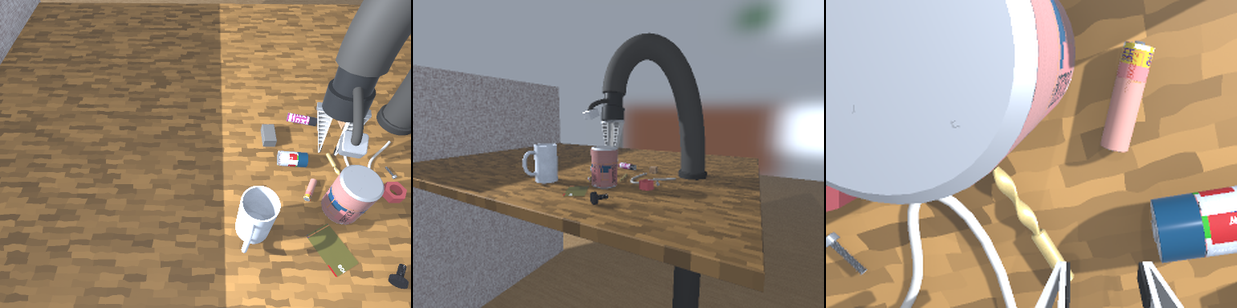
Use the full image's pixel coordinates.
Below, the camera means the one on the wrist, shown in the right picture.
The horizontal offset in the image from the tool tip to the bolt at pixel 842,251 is 15 centimetres left.
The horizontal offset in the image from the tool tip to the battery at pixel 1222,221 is 6 centimetres right.
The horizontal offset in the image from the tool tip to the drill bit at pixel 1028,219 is 4 centimetres left.
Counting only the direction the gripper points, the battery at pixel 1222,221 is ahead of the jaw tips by 4 centimetres.
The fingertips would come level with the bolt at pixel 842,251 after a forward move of 7 centimetres.
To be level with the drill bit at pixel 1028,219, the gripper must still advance 7 centimetres.
